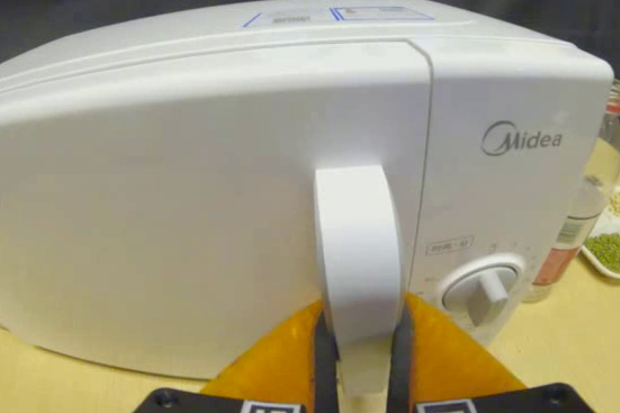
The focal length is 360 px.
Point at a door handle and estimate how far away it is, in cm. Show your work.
Position in the image: (358, 250)
Edge pixels: (321, 283), (401, 276)
Size in pixels = sqrt((401 - 321)^2 + (283 - 276)^2) = 80 px
Physical size ≈ 2.1 cm
Depth = focal length * physical size / size in pixels = 360 * 2.1 / 80 = 9.4 cm
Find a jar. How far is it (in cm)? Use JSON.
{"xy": [590, 190], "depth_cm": 21.0}
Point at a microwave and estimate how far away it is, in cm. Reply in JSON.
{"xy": [272, 192], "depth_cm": 10.5}
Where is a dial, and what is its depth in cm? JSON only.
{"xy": [483, 290], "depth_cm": 14.0}
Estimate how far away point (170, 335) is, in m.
0.14
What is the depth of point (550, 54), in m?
0.11
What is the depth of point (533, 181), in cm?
12.1
